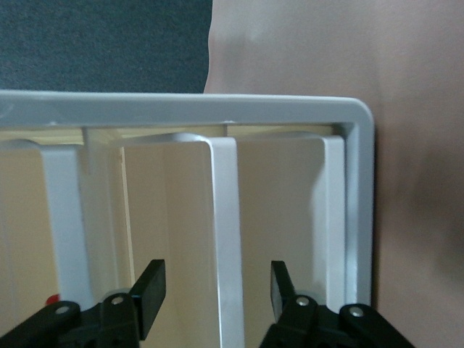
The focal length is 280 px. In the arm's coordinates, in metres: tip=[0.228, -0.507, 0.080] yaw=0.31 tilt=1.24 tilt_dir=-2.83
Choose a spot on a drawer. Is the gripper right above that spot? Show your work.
Drawer: at (217, 218)
Spot straight below the gripper: (216, 283)
Offset right in the image ≈ 0.030 m
Offset up in the image ≈ 0.046 m
Image right, in the arm's axes = (cos(yaw), sin(yaw)) = (cos(0.31), sin(0.31)) = (0.952, 0.305)
Image up, in the arm's axes = (-sin(yaw), cos(yaw)) = (-0.305, 0.952)
Move = offset right · image right + offset up · image up = 0.030 · (0.952, 0.305) + 0.046 · (-0.305, 0.952) = (0.015, 0.053) m
Target = tip + move = (0.228, -0.507) + (0.015, 0.053) = (0.243, -0.454) m
Length of the move = √(0.015² + 0.053²) = 0.055 m
Lined up (within 0.02 m)? 0.055 ≥ 0.02, so no
